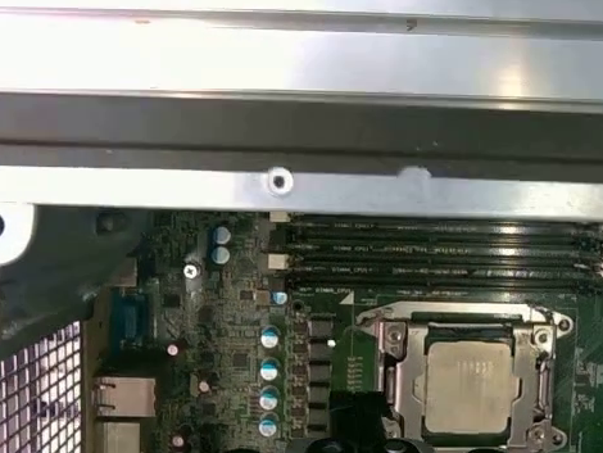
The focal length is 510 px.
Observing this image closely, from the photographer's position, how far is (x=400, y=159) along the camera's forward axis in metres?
0.086

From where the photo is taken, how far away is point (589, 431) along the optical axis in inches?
9.56

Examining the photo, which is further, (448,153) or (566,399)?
(566,399)

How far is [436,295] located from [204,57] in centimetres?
16.5

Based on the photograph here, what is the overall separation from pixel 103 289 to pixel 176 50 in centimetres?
12.3

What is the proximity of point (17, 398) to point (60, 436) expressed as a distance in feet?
0.126

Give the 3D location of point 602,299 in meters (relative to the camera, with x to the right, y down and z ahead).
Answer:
(0.146, 0.035, 0.239)

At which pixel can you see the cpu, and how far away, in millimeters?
[470,385], 234 millimeters

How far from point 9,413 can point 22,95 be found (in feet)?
0.380

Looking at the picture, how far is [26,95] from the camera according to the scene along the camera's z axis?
3.35 inches

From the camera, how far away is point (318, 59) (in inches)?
10.23

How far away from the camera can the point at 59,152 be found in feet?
0.286

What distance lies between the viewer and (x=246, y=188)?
8.7 centimetres

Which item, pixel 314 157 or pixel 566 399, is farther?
pixel 566 399

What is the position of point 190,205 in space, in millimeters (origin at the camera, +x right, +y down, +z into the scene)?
(-19, -4, 88)

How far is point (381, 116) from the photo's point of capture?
0.085 meters

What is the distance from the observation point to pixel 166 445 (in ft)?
0.796

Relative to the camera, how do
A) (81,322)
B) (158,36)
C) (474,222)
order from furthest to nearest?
1. (158,36)
2. (474,222)
3. (81,322)
